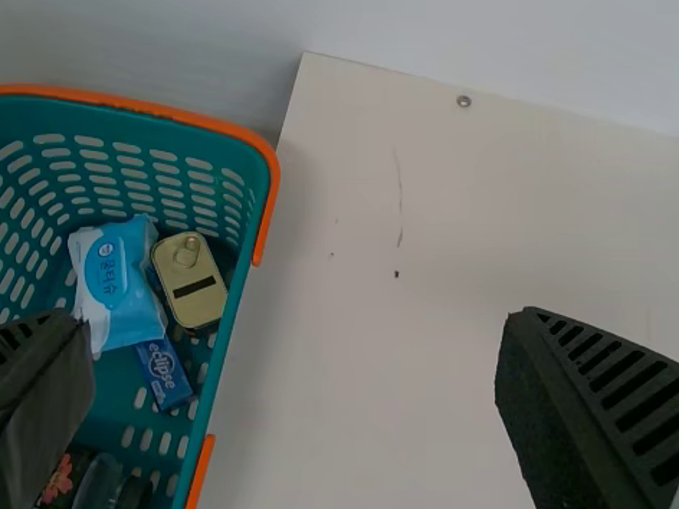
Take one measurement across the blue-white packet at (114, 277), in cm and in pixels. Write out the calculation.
Real size ≈ 12.6 cm
Edges: (108, 223), (122, 345)
Size in the image = √((122 - 108)² + (345 - 223)²) = 123 px
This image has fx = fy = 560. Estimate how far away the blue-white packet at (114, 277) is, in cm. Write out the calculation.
Distance from the camera = focal length · real size / size in the image = 560 · 12.6 / 123 = 57.4 cm
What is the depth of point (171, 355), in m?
0.550
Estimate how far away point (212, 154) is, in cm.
49.5
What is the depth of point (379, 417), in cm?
43.6
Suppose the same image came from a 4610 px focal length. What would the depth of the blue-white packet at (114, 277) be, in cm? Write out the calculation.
Distance from the camera = focal length · real size / size in the image = 4610 · 12.6 / 123 = 472.2 cm
